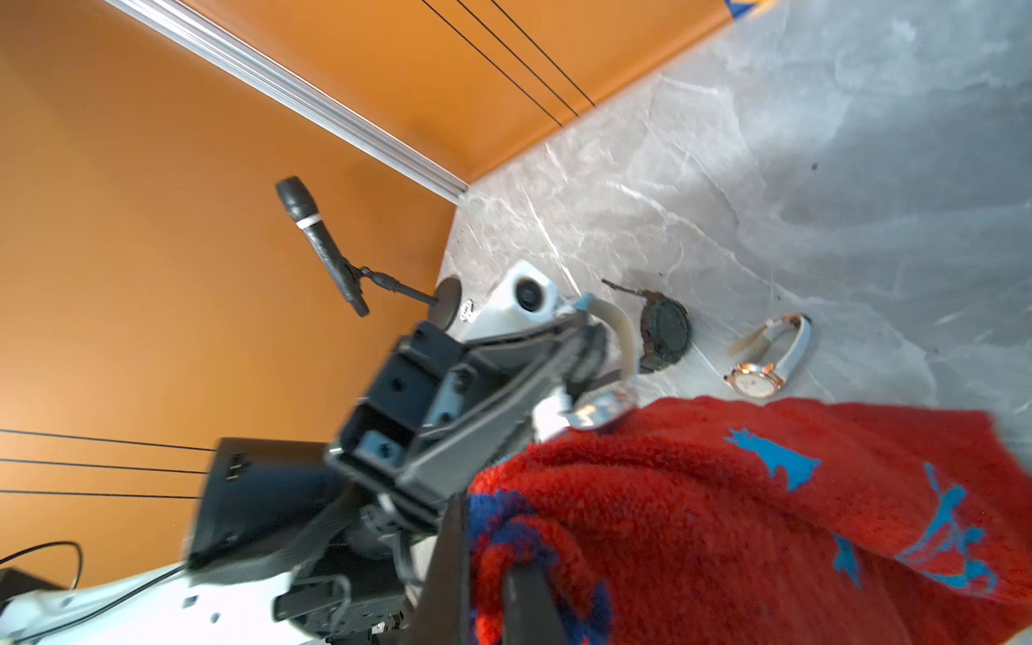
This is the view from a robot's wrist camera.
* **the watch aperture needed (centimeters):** 4
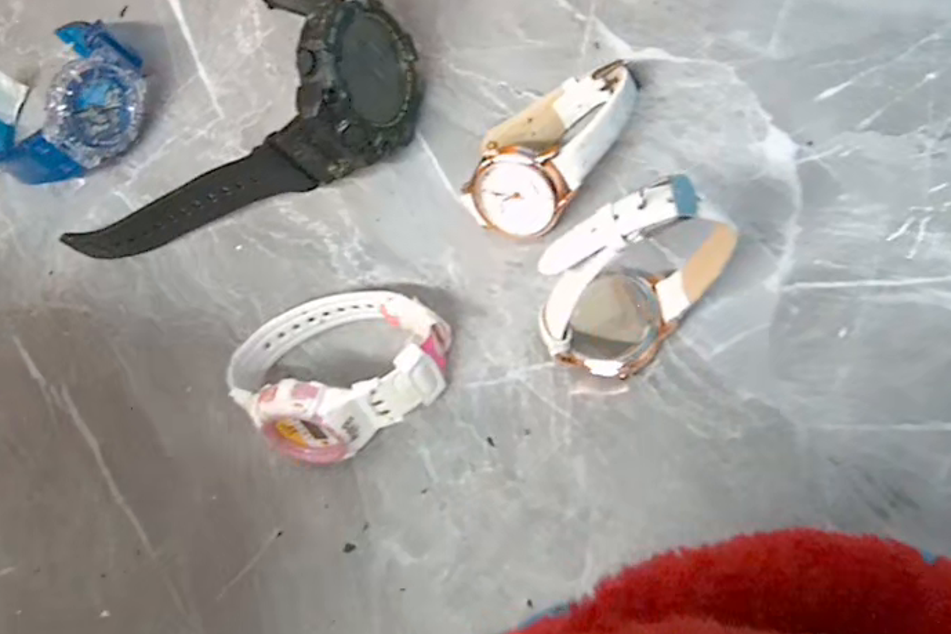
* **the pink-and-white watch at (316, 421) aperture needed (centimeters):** 6
